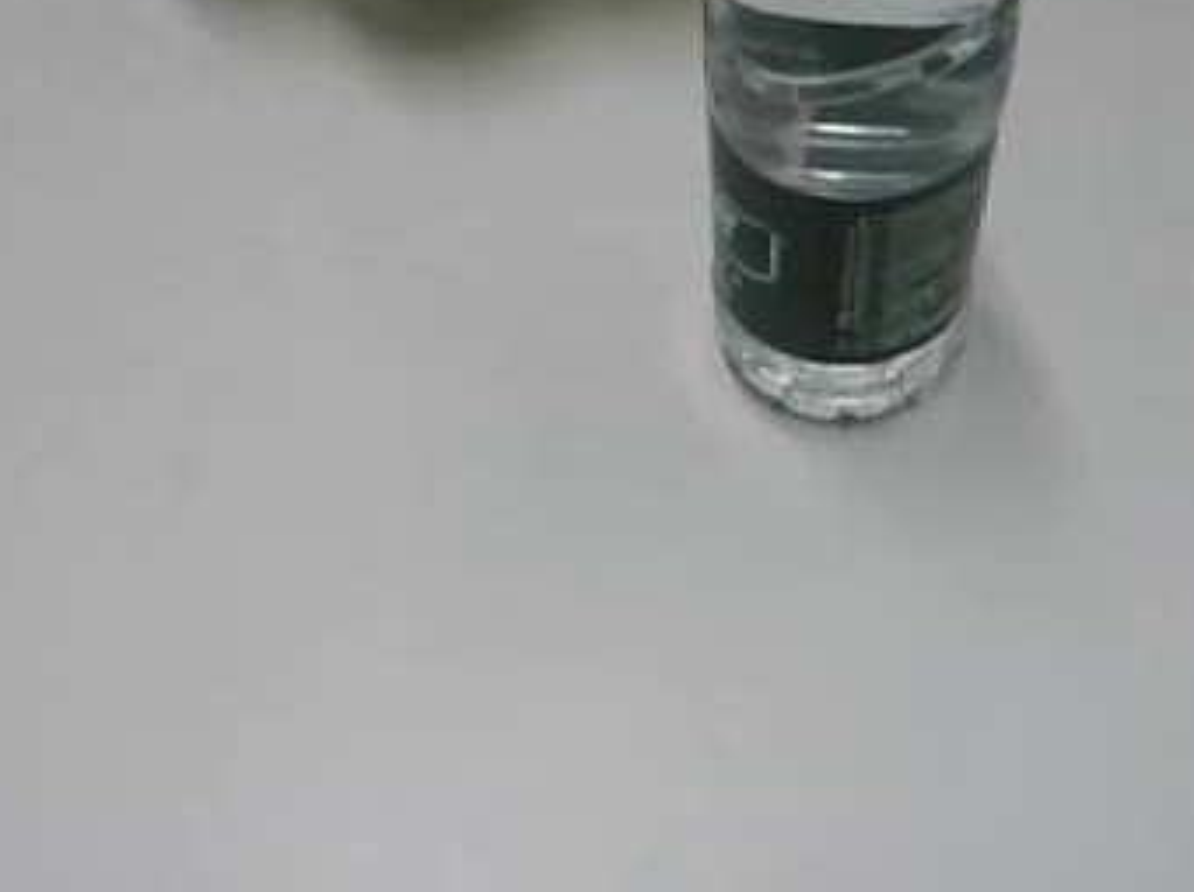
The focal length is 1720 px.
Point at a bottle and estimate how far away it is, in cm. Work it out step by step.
Position in the image: (859, 190)
Endpoints: (709, 157), (992, 157)
Size in the image = 992 − 709 = 283 px
Physical size ≈ 5.5 cm
Distance from the camera = focal length × physical size ÷ size in the image = 1720 × 5.5 ÷ 283 = 33.4 cm
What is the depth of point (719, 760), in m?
0.363
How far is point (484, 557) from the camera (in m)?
0.388
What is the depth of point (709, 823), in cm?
35.7
